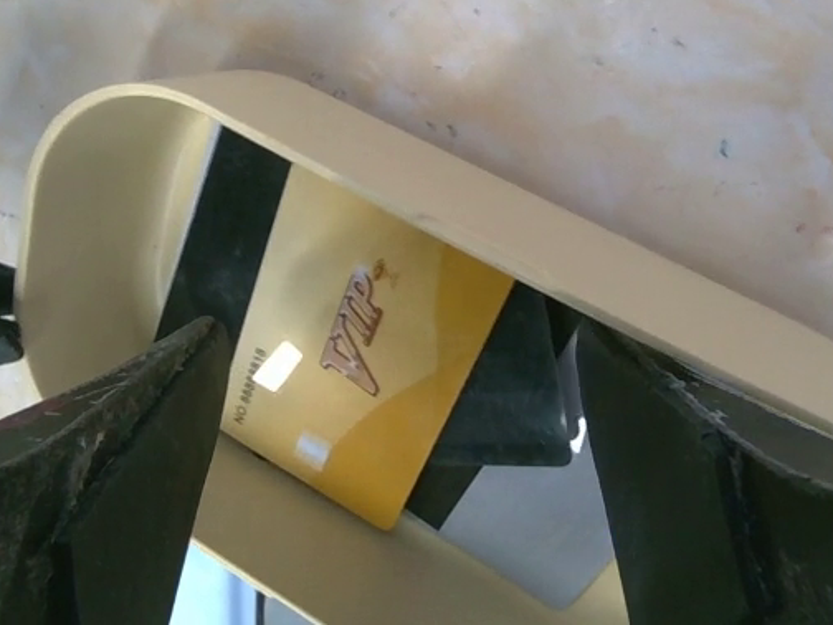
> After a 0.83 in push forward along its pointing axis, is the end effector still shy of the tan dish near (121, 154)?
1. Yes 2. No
1
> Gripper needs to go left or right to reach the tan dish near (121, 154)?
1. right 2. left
2
